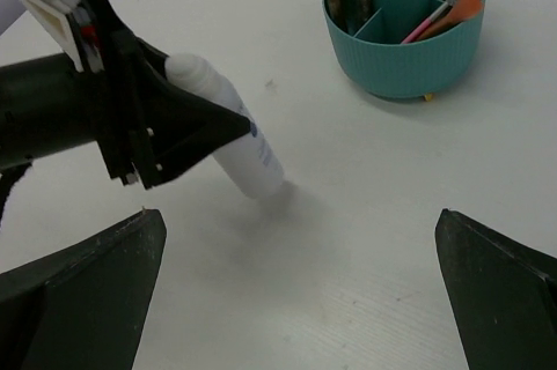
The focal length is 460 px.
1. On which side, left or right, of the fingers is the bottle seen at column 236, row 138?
left
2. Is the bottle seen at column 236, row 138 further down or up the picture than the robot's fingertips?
up
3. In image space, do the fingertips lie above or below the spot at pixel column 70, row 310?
above
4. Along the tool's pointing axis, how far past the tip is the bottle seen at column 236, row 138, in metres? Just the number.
0.140
